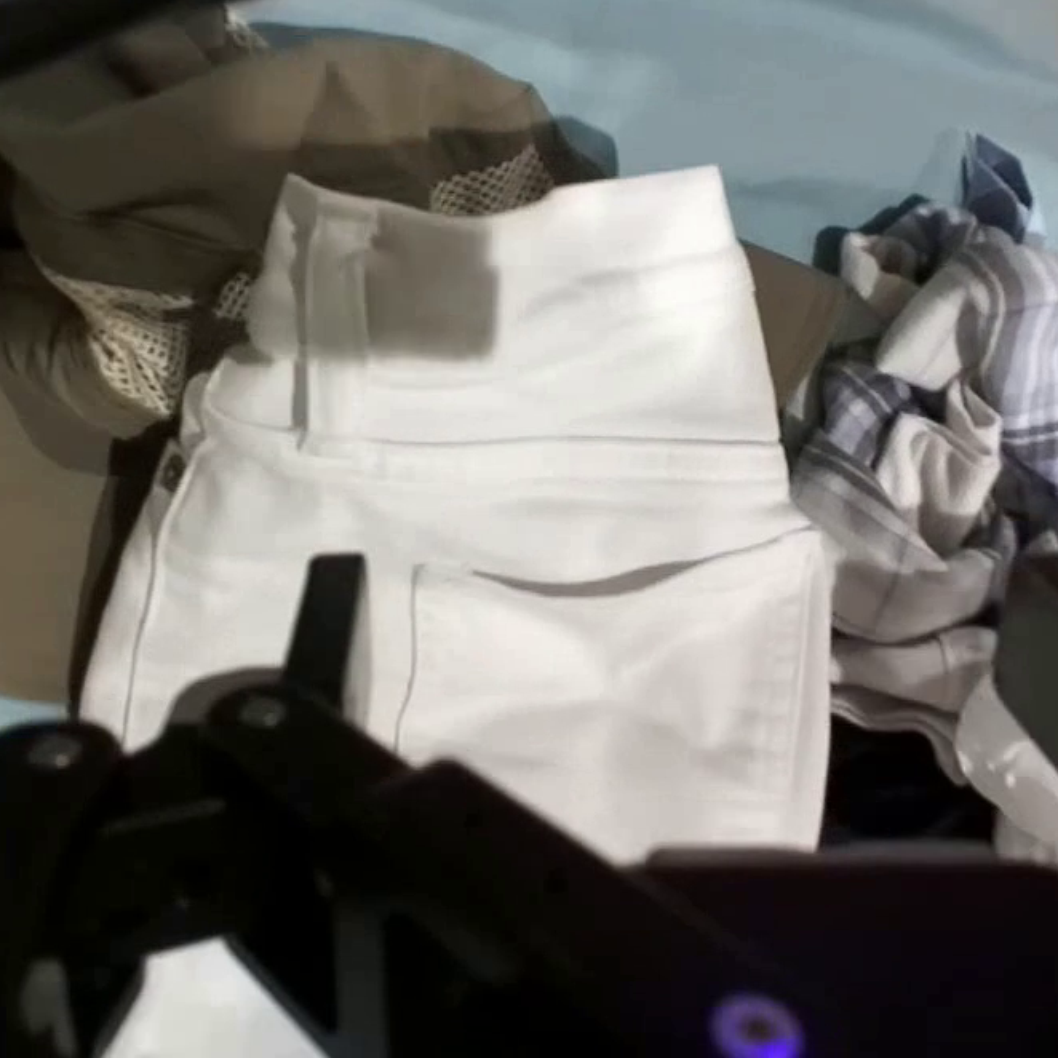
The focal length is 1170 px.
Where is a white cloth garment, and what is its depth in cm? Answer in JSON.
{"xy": [485, 416], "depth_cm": 30.9}
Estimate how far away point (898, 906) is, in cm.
9.2
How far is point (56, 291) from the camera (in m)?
0.30
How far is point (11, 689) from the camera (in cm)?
31.8
